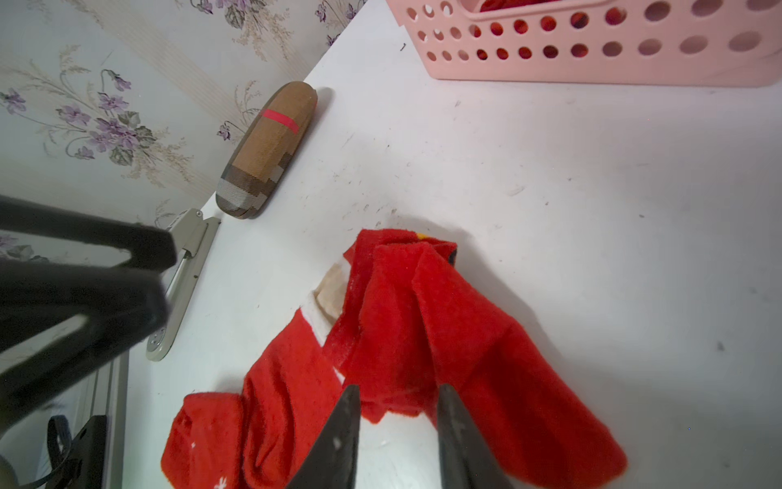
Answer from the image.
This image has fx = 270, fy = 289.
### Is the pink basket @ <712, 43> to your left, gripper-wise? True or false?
False.

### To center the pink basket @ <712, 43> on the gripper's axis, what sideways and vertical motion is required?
Right by 0.13m and up by 0.11m.

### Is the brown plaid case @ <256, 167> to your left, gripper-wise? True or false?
True.

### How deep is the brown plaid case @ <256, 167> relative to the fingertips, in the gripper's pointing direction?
0.22m.

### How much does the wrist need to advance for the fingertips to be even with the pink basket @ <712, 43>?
0.07m.

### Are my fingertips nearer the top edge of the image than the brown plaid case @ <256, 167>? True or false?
False.

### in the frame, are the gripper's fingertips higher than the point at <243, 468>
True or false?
True.

